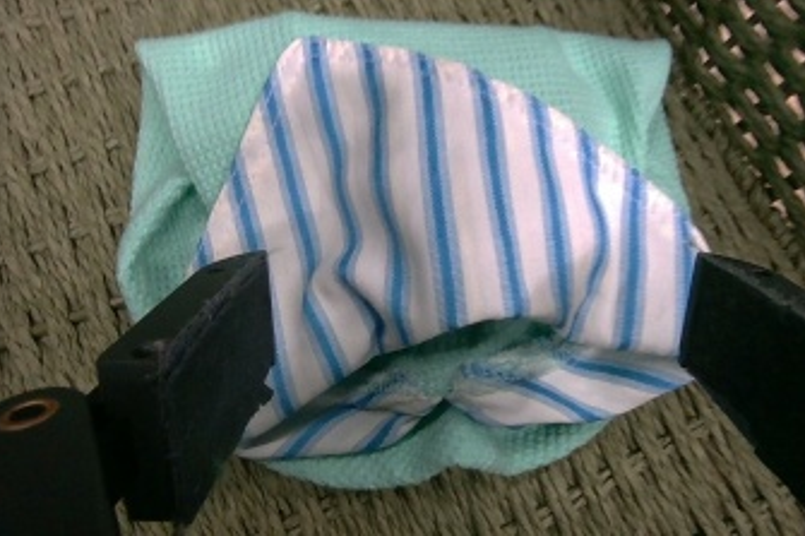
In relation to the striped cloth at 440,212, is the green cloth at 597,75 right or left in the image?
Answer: right
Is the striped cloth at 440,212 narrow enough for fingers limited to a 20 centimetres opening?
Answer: yes
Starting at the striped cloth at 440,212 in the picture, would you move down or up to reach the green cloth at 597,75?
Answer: up
